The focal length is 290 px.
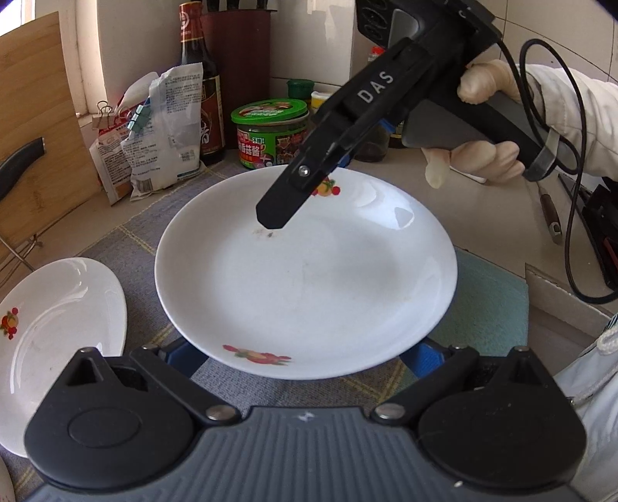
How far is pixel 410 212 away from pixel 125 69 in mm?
421

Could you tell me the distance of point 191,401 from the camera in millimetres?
64

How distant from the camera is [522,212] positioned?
13.68 inches

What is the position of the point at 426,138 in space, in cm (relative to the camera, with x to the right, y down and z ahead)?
(7.6, -7.6, 15.9)

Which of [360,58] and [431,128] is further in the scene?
[360,58]

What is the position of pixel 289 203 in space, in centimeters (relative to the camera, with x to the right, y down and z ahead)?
(-0.8, -2.7, 14.0)

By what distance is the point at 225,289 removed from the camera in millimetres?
163

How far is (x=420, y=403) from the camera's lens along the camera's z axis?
6.1 centimetres

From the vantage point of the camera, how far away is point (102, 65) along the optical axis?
0.252m

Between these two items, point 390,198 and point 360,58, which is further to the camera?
point 360,58

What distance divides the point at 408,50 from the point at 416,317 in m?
0.130

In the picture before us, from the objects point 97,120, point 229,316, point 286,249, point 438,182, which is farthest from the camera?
point 97,120

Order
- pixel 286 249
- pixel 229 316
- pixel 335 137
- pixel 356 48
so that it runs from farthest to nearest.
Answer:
1. pixel 356 48
2. pixel 286 249
3. pixel 229 316
4. pixel 335 137

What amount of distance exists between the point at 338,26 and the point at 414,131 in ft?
0.974

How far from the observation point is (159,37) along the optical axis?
29.6cm

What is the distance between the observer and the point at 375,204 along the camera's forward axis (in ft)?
0.690

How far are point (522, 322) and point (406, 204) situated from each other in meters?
0.162

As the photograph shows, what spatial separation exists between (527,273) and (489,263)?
7.1 cm

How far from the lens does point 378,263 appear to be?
179mm

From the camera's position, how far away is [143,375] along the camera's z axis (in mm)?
78

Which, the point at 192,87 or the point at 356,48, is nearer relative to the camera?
the point at 192,87

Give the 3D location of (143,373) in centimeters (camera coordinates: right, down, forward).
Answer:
(-5.2, 3.7, 7.7)
